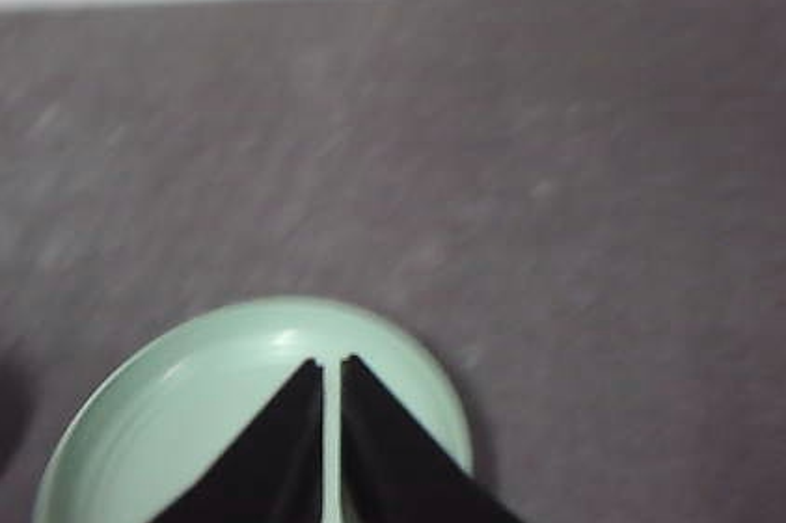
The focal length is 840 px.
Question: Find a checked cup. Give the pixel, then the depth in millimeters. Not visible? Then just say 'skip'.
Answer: skip

Question: Point to a green plate, then give the depth in millimeters. Not visible? Then just say 'skip'.
Answer: <183, 445>, 424 millimetres

